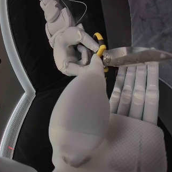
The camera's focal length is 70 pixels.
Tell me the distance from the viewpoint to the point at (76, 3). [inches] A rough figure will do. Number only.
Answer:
29
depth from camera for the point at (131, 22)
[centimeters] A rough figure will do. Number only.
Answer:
21
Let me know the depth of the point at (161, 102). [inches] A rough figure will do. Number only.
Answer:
7
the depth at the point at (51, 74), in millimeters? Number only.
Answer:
1417
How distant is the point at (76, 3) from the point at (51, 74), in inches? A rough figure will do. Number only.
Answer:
44
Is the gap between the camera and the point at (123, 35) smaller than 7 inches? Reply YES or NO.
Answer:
NO.
